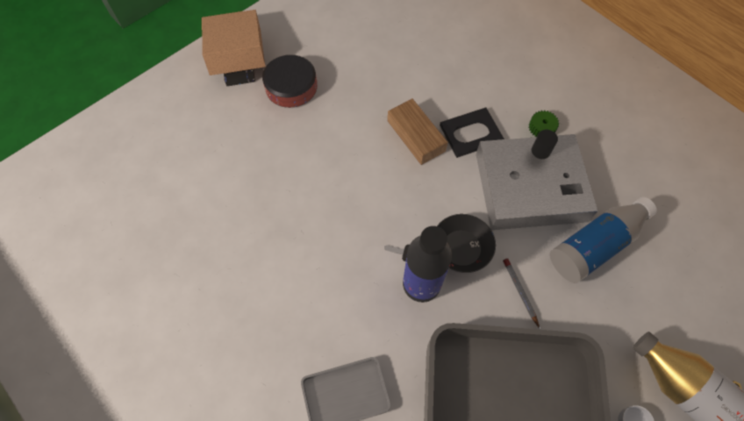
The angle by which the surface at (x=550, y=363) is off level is 0 degrees.
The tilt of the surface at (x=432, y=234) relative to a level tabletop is 0 degrees.
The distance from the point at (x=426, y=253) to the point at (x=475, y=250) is 7in.
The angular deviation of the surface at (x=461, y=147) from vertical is 89 degrees.
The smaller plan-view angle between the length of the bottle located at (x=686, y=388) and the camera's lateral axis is 46 degrees.
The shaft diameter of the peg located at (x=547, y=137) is 1in.
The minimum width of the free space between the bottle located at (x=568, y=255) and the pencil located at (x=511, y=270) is 2in.
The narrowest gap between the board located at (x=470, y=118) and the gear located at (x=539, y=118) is 2in.
